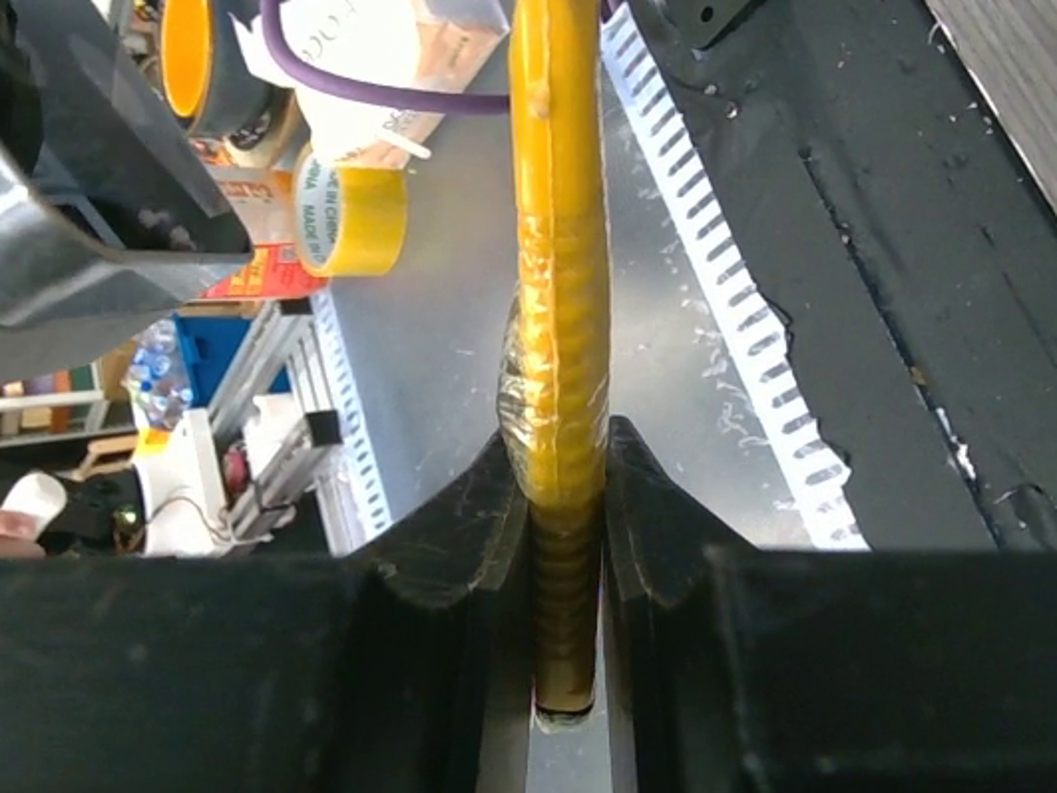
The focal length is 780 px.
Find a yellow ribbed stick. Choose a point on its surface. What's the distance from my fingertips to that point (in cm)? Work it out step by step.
Where the fingertips would meet: pixel (569, 426), depth ≈ 14.9 cm
Yellow ribbed stick: pixel (562, 443), depth ≈ 9.5 cm
Forward = object depth - fingertip depth = 9.5 - 14.9 = -5.4 cm
Right of the fingertips ≈ 0.0 cm
Down from the fingertips ≈ -0.4 cm
Distance = √(forward² + right² + down²) = √((-5.4)² + 0.0² + (-0.4)²) = 5.4 cm
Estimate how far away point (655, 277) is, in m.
0.354
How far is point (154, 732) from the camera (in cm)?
3.0
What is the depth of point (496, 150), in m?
0.439
